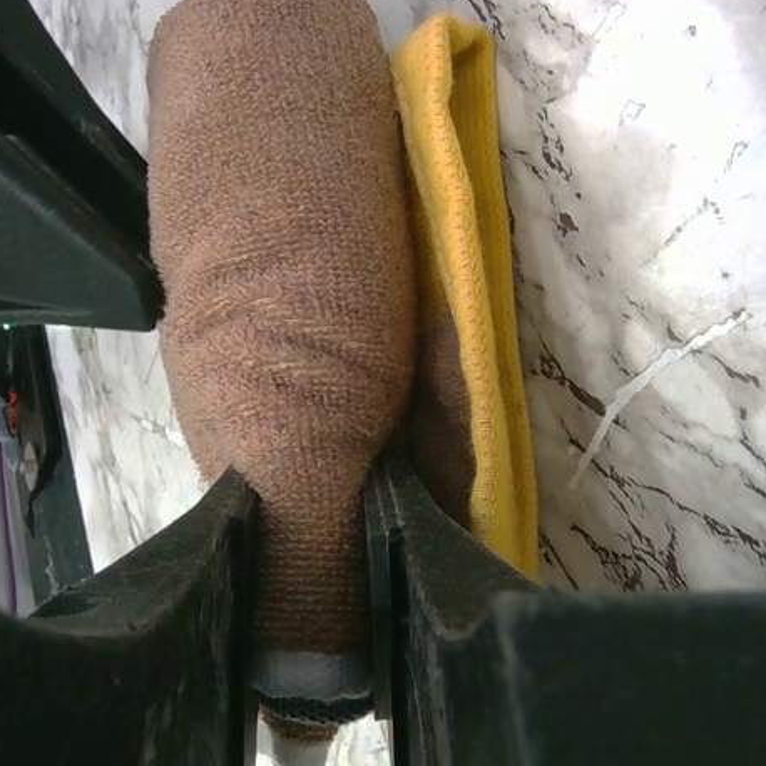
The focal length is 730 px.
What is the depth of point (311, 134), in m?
0.126
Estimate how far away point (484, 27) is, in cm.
14.2
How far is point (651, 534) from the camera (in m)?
0.118
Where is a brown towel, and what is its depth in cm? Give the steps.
Position in the image: (280, 231)
Edges: (164, 322), (414, 301)
Size in the image = √((414 − 164)² + (322 − 301)²) = 251 px
Physical size ≈ 4.5 cm
Depth = focal length × physical size / size in the image = 730 × 4.5 / 251 = 13.1 cm
